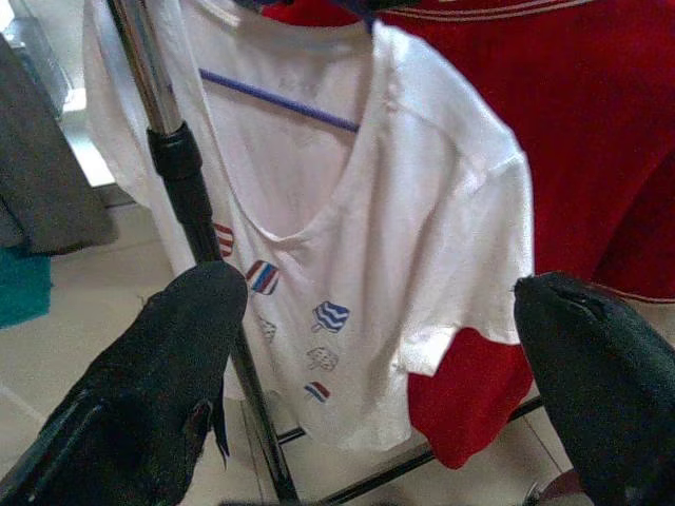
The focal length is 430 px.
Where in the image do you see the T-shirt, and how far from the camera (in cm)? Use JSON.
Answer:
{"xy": [348, 211], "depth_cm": 36.0}

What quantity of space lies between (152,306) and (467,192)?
0.834ft

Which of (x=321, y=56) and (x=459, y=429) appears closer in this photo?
(x=321, y=56)

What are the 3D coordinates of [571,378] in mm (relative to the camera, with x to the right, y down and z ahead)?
(43, 24, 80)

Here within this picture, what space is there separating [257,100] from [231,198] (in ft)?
0.303

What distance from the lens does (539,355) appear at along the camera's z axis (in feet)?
0.300

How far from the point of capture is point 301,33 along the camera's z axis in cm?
29.9

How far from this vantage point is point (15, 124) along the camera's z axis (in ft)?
2.887

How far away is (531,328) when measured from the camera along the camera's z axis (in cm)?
9.8

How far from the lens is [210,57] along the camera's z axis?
1.078 feet

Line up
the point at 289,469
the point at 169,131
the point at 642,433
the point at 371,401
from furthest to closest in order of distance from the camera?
the point at 289,469 > the point at 371,401 > the point at 169,131 > the point at 642,433

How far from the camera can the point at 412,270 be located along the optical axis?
0.367 metres

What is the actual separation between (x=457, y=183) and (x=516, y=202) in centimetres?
4.3

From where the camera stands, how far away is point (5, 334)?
3.151ft

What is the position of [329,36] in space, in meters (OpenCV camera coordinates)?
(-0.009, -0.148, 0.293)

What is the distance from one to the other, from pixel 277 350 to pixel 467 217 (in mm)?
316

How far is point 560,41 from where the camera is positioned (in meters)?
0.285

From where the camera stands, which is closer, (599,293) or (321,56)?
(599,293)
